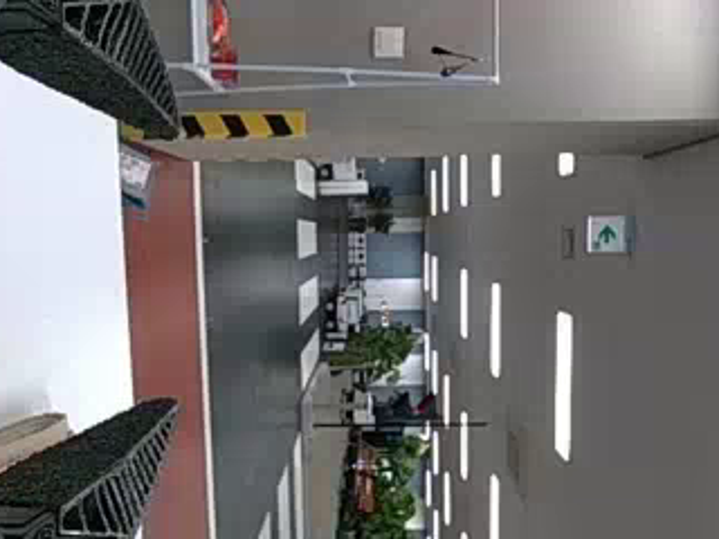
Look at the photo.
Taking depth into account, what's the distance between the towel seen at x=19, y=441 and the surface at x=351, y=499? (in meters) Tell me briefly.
roughly 11.69 m
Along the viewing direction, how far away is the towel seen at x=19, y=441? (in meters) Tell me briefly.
It's 0.38 m away.
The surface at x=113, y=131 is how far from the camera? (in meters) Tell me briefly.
That's 0.56 m.
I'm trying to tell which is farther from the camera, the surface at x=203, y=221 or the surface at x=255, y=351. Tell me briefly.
It would be the surface at x=255, y=351.
